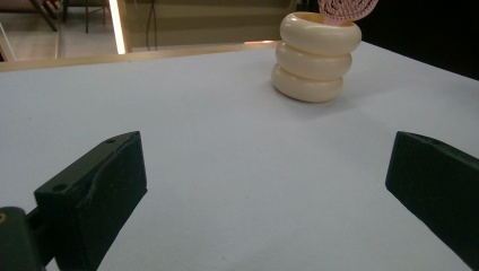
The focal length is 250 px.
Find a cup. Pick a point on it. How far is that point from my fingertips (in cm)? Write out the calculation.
Where the fingertips would meet: at (261, 140), depth ~ 11.2 cm
Cup: at (316, 53), depth ~ 29.7 cm
Forward = object depth - fingertip depth = 29.7 - 11.2 = 18.5 cm
Right of the fingertips ~ 8.4 cm
Down from the fingertips ~ -10.2 cm
Total distance = sqrt(forward**2 + right**2 + down**2) = sqrt(18.5**2 + 8.4**2 + (-10.2)**2) = 22.7 cm
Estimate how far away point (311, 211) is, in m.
0.191
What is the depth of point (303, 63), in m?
0.307
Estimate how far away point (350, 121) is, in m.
0.310
